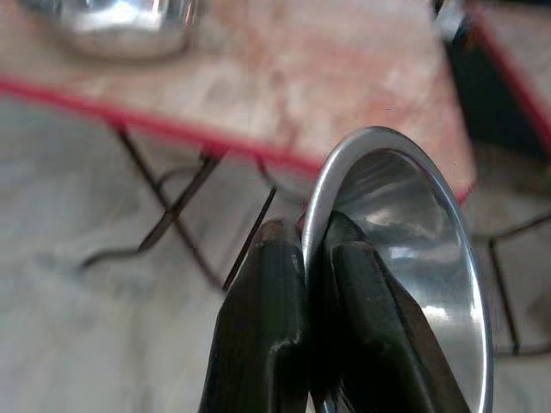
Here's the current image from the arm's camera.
the spot at [260, 26] observed depth ... 52.2 cm
the spot at [397, 66] camera distance ... 46.9 cm
estimated depth of the spot at [466, 314] ... 15.7 cm
